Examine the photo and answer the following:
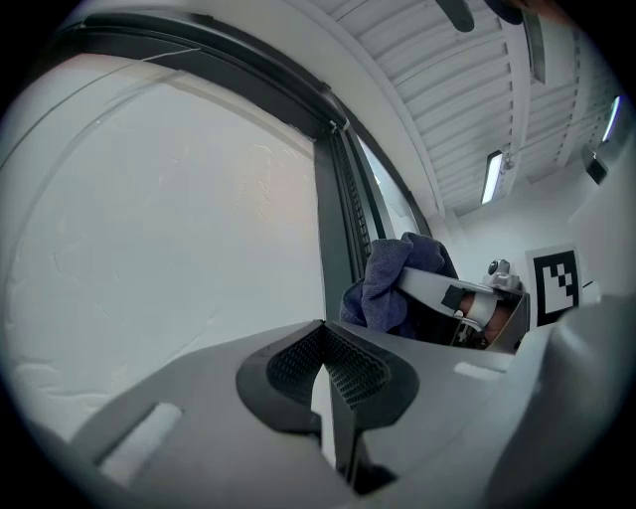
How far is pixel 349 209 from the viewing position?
0.24m

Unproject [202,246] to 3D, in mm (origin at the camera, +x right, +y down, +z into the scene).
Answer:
(-121, -6, 131)

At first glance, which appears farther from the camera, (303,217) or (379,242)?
(303,217)

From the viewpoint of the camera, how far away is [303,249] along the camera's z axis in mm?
230

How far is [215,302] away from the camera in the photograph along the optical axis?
4.88 inches

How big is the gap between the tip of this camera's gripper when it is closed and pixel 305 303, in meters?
0.09

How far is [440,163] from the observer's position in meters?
1.52

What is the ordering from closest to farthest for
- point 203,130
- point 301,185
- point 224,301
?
point 224,301
point 203,130
point 301,185

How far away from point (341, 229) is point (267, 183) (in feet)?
0.46

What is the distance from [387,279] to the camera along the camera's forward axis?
5.19 inches

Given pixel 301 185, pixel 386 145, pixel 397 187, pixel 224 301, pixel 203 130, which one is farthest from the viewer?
pixel 397 187

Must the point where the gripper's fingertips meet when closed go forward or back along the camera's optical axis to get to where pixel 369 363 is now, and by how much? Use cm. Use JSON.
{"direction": "back", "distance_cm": 4.6}

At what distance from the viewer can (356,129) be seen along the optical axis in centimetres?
100.8

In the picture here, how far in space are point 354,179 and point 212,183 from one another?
22.2 cm

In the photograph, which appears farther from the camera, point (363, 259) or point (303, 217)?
point (303, 217)

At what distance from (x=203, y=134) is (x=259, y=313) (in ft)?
0.88

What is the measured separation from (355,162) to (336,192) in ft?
0.31

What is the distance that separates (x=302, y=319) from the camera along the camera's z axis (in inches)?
7.31

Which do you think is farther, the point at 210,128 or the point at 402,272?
the point at 210,128

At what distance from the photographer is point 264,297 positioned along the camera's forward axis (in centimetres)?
16.2

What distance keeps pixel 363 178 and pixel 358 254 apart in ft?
0.53

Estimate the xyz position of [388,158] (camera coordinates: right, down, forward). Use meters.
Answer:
(0.686, -0.943, 1.302)

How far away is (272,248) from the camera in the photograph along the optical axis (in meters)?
0.19

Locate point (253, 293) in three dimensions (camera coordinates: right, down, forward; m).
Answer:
(-0.073, 0.047, 0.155)

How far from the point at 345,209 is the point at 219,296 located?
0.703ft

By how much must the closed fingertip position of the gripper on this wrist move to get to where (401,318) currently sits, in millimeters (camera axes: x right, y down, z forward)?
(77, 16, 27)

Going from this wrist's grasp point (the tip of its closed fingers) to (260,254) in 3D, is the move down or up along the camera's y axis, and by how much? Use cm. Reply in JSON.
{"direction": "up", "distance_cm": 5.0}
